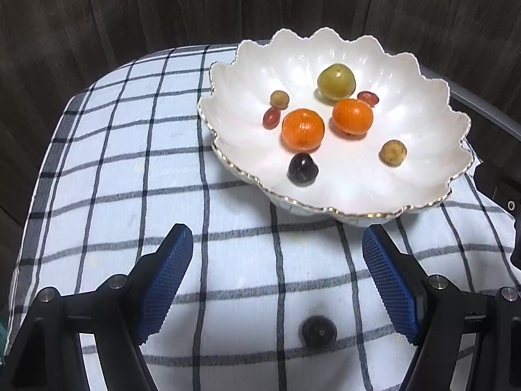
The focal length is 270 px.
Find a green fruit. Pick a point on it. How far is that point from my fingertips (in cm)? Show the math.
Where the fingertips would meet: pixel (277, 226), depth: about 13.1 cm
Green fruit: pixel (335, 82), depth: about 30.8 cm
Forward = object depth - fingertip depth = 30.8 - 13.1 = 17.7 cm
Right of the fingertips: about 6.9 cm
Down from the fingertips: about -12.2 cm
Straight-line distance = sqrt(forward^2 + right^2 + down^2) = sqrt(17.7^2 + 6.9^2 + (-12.2)^2) = 22.6 cm
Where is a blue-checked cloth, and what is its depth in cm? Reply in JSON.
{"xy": [129, 165], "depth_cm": 26.4}
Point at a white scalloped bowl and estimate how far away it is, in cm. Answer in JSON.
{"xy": [357, 189], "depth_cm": 25.4}
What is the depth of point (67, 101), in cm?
42.9
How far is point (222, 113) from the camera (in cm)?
26.4
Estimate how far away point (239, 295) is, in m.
0.191
